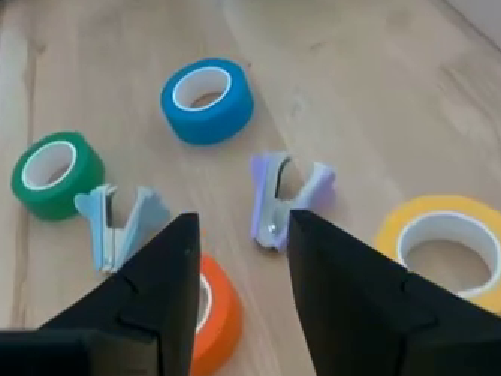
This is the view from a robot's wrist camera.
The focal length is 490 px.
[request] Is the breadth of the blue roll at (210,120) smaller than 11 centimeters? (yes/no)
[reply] Yes.
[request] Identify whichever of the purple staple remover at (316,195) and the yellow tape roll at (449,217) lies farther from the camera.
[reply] The purple staple remover.
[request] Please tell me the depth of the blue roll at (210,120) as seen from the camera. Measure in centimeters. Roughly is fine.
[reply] 32 centimeters.
